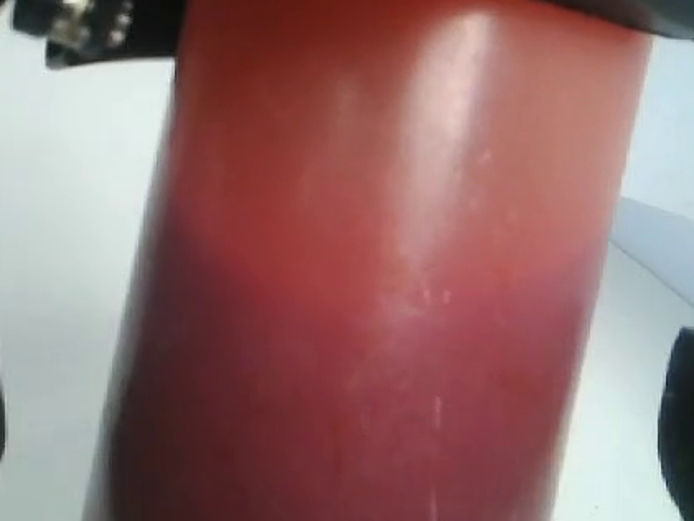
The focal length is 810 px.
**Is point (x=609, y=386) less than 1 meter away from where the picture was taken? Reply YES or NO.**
YES.

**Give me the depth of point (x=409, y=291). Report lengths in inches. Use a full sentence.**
In this image, the depth of point (x=409, y=291) is roughly 3.5 inches.

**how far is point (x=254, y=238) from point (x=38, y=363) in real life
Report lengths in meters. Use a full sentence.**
The vector from point (x=38, y=363) to point (x=254, y=238) has a length of 0.326 meters.

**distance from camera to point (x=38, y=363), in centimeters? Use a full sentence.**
From where the picture was taken, point (x=38, y=363) is about 38.3 centimeters away.

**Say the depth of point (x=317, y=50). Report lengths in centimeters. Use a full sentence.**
The z-distance from the camera to point (x=317, y=50) is 8.6 centimeters.

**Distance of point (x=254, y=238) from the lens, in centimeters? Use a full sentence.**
The depth of point (x=254, y=238) is 9.0 centimeters.

